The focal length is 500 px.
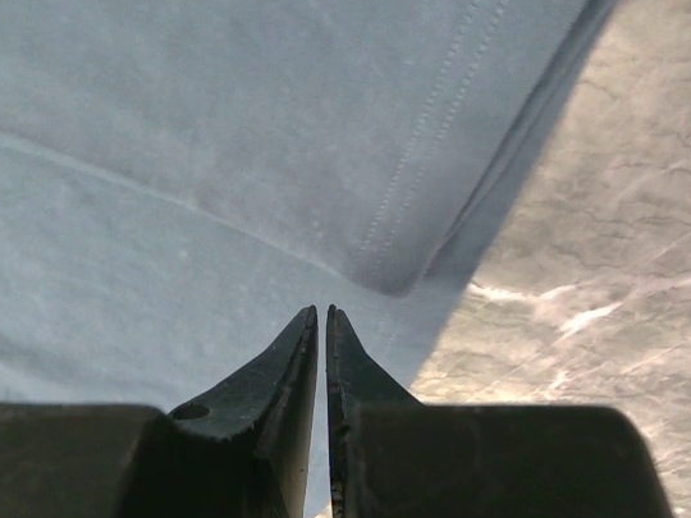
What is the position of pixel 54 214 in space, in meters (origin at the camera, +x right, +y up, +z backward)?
(-0.109, 0.017, -0.185)

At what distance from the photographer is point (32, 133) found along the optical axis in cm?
16.4

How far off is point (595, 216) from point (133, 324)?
185mm

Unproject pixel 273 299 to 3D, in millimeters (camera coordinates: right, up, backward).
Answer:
(-28, -16, -193)

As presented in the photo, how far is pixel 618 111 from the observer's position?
12.8 centimetres

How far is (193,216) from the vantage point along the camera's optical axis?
0.174m

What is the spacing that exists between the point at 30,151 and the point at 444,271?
0.147 m

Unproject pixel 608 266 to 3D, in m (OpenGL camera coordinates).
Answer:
(0.082, -0.002, -0.157)

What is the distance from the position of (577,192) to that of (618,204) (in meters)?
0.012

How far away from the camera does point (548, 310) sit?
0.566ft

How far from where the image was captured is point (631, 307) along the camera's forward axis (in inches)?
6.51

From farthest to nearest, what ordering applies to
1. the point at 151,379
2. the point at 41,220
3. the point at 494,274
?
the point at 151,379 > the point at 41,220 > the point at 494,274

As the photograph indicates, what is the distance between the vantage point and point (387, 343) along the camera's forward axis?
196mm

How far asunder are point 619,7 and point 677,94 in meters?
0.027

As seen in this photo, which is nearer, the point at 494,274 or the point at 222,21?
the point at 222,21

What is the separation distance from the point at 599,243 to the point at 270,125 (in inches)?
4.14

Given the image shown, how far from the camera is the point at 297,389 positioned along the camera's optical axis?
0.092 meters

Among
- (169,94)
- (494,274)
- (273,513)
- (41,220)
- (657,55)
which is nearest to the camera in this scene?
(273,513)

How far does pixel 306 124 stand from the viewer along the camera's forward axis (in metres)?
0.145

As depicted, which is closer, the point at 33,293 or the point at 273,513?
the point at 273,513

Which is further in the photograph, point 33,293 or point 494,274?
point 33,293

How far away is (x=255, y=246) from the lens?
17.8 cm

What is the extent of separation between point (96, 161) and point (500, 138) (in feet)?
0.425
